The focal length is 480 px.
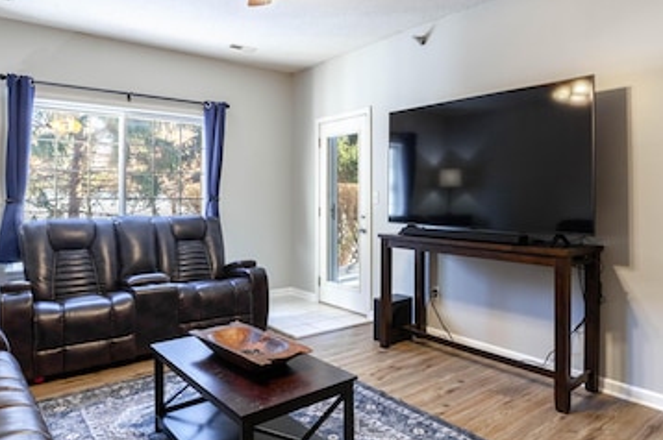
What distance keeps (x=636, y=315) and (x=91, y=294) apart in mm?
3682

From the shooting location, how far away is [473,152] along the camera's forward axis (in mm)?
3229

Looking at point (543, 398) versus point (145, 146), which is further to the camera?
point (145, 146)

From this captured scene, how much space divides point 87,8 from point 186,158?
5.75ft

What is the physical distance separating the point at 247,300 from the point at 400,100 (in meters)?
2.21

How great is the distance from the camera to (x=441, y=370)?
132 inches

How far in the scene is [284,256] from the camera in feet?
19.0

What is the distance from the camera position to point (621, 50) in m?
2.78

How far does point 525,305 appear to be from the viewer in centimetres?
334

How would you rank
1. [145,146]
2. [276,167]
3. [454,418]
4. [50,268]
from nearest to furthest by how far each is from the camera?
1. [454,418]
2. [50,268]
3. [145,146]
4. [276,167]

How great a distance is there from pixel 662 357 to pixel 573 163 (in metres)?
1.20

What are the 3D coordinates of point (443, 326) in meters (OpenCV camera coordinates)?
(0.93, 0.86, 3.98)

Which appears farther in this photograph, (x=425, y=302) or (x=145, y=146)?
(x=145, y=146)

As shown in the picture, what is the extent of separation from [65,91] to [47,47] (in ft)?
1.33

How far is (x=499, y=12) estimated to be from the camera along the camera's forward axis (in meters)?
3.42

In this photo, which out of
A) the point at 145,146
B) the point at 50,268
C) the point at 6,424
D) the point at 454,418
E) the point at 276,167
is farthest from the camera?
the point at 276,167

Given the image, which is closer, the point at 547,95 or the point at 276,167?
the point at 547,95

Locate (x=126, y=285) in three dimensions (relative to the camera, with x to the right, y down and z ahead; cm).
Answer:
(-157, 49, 381)

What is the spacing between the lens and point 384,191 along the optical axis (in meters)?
4.48

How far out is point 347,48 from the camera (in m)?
4.74

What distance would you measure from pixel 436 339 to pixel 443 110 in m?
1.70

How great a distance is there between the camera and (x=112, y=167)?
468 cm

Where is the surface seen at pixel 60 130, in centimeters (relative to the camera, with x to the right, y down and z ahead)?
(-246, -84, 440)
